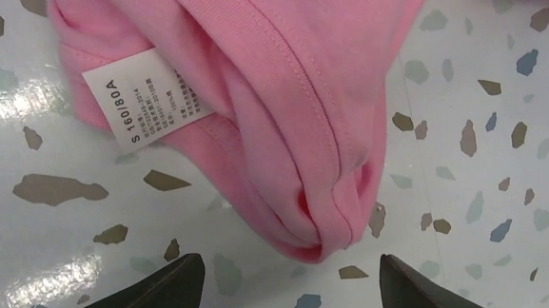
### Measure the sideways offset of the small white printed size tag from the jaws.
5.3 cm left

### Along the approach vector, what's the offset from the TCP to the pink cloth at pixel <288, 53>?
3.5 cm

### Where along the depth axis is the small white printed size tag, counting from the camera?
13.7 cm

